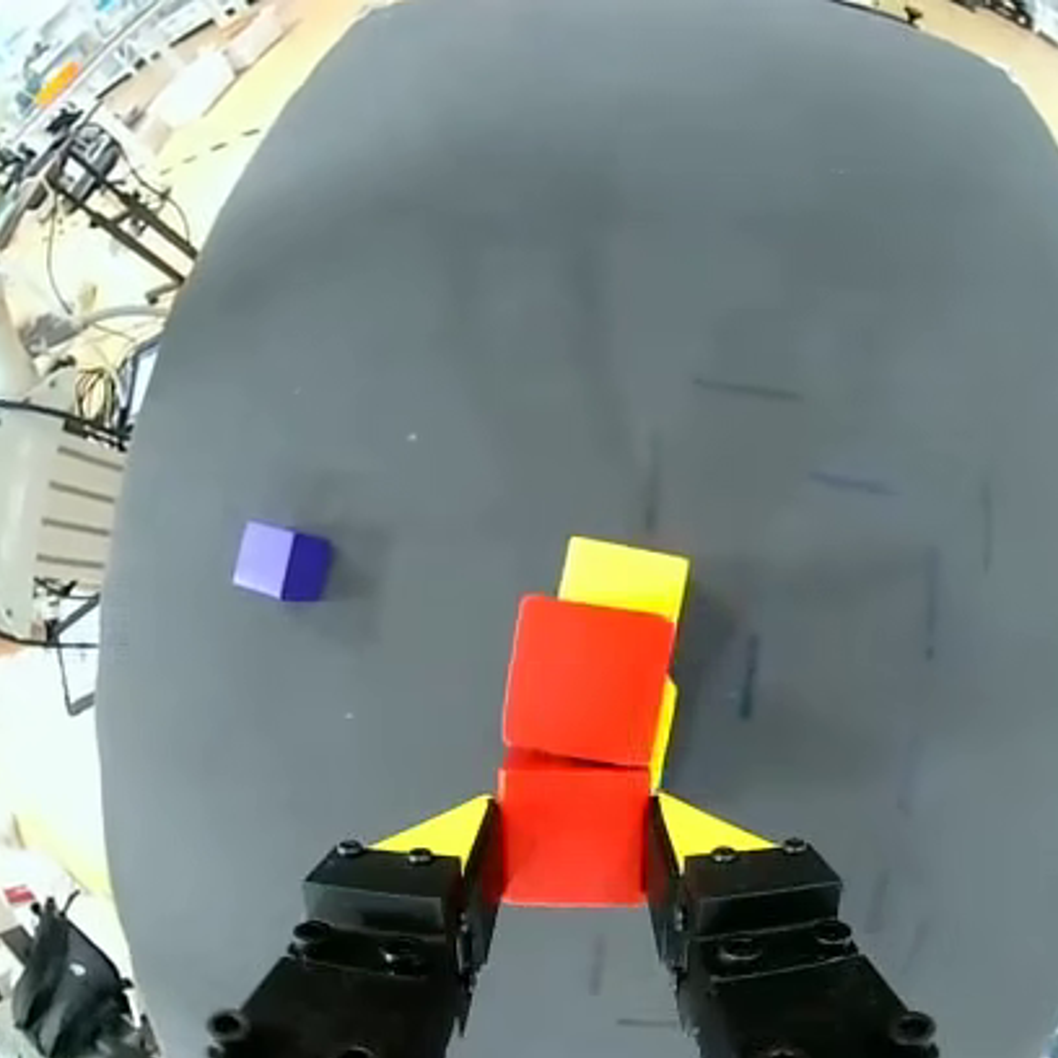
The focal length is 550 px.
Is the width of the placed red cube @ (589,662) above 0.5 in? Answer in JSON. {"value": true}
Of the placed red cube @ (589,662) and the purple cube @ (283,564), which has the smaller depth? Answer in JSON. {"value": "placed red cube"}
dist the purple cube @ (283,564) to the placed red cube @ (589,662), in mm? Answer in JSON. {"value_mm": 165}
